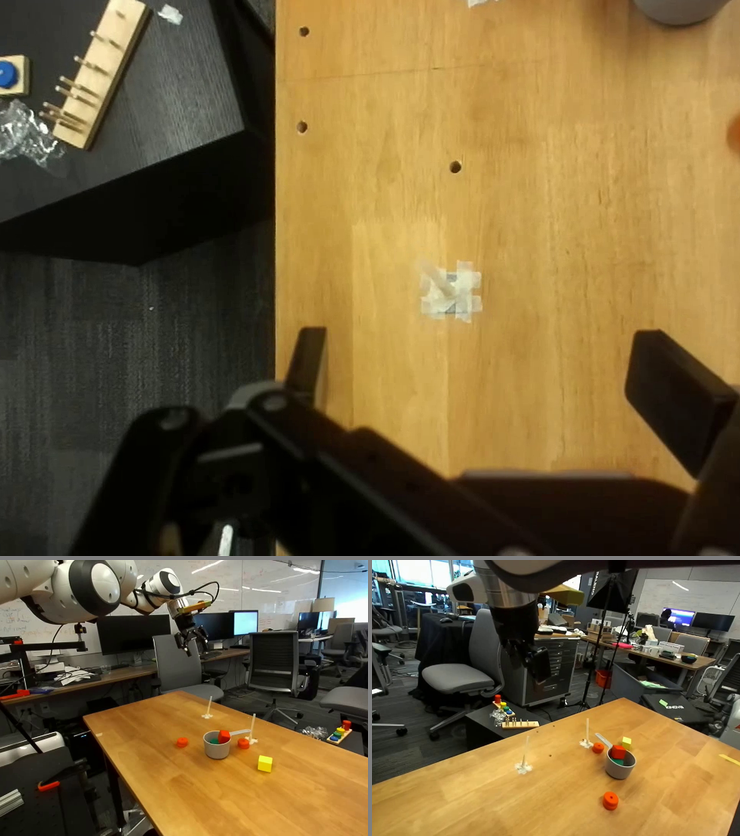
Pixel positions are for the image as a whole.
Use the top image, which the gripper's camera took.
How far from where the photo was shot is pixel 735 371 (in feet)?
1.331

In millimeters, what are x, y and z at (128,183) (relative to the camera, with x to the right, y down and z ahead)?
(-342, -134, 806)

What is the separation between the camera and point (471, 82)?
17.64 inches

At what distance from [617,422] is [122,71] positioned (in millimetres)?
749

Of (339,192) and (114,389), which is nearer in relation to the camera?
(339,192)

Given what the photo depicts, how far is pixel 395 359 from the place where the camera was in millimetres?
452

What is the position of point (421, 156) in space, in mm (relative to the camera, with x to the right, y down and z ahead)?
(41, -97, 454)

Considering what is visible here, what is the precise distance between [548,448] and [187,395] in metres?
1.008

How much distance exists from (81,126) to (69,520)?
3.210ft

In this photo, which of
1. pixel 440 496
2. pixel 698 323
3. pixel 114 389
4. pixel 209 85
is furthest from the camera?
pixel 114 389

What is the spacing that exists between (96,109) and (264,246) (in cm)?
51.9

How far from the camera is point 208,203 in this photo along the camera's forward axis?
1.015 metres

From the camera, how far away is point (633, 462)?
1.367 ft

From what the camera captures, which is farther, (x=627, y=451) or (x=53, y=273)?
(x=53, y=273)

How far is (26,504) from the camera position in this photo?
4.360ft

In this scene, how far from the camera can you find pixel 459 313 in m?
0.444

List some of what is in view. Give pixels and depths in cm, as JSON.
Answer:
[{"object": "low black stand", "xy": [107, 184], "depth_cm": 78.9}]

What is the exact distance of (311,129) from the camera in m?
0.471
